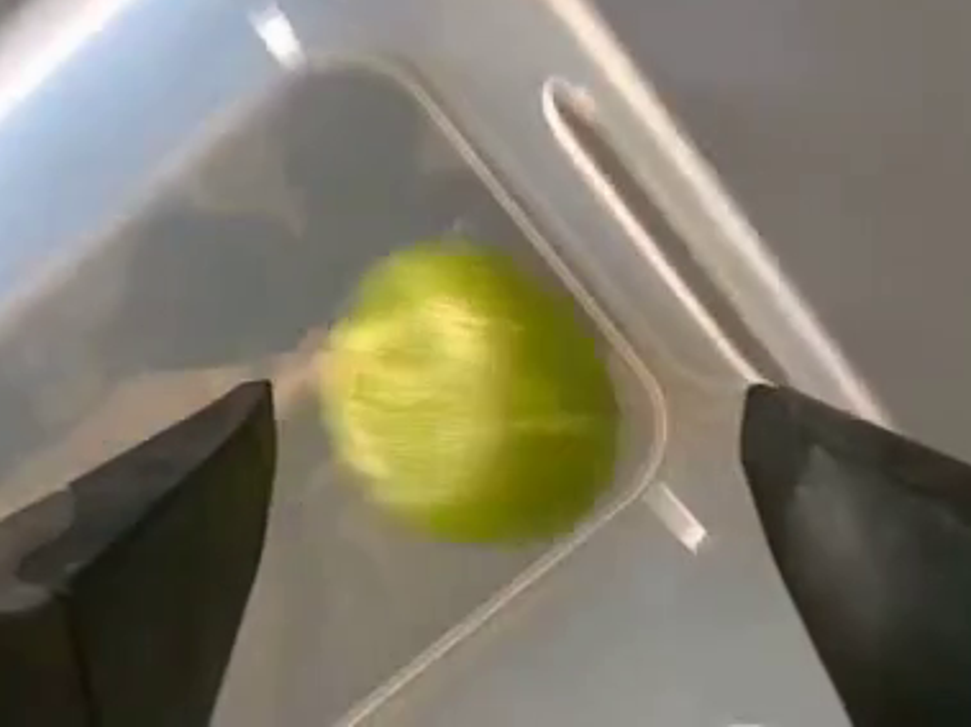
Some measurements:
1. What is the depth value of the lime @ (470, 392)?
Roughly 146mm
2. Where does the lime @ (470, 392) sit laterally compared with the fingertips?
Left 5mm
